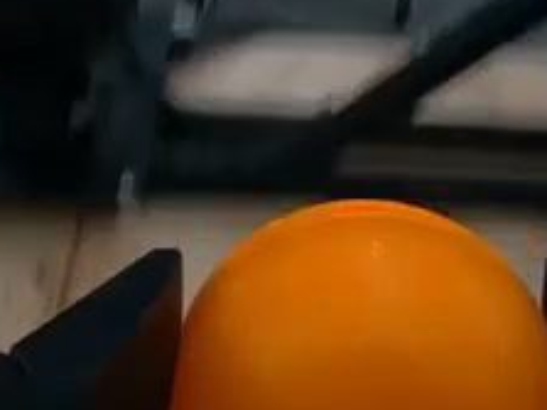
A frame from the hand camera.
Which is farther out, the surface at (386, 278) or the surface at (320, 187)? The surface at (320, 187) is further away.
Quick one: depth of the orange ball at pixel (374, 398)? I need it in m. The depth is 0.089 m.
Need to know if the surface at (322, 381) is further from the camera than the surface at (118, 232). Nope.
Taking depth into account, what's the distance between the orange ball at pixel (374, 398) and the surface at (150, 286)? I need it in m. They're about 0.028 m apart.
